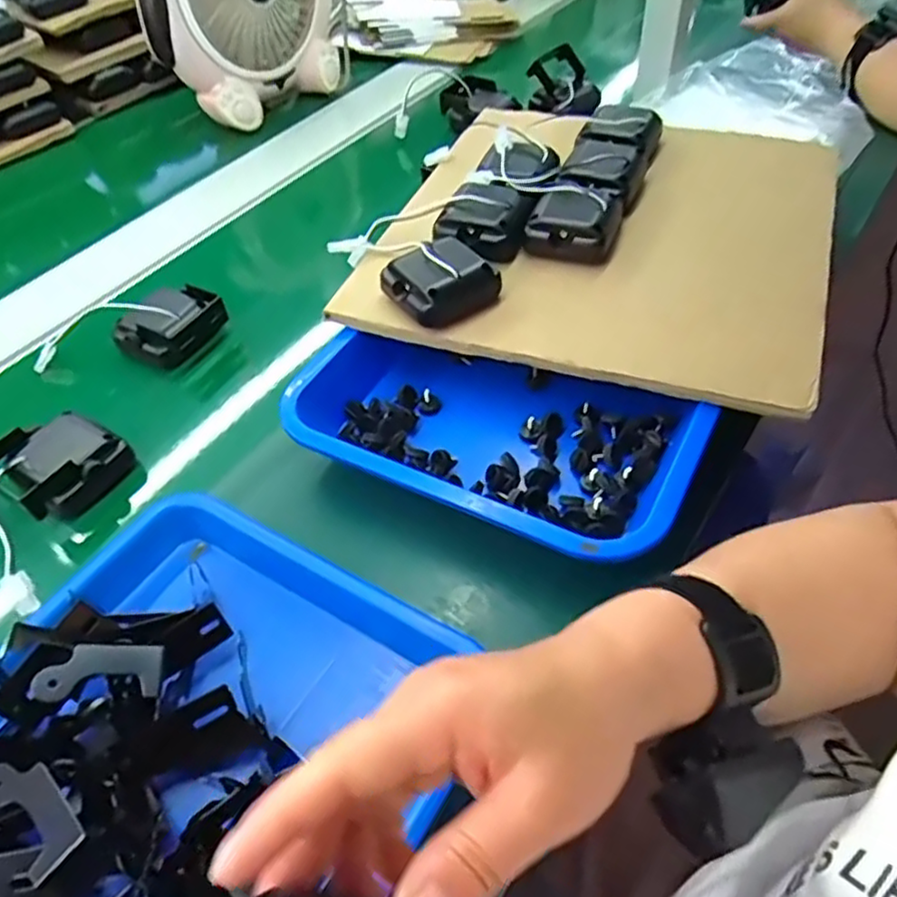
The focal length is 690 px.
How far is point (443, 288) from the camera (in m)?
0.476
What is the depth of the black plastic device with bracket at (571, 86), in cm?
81.1
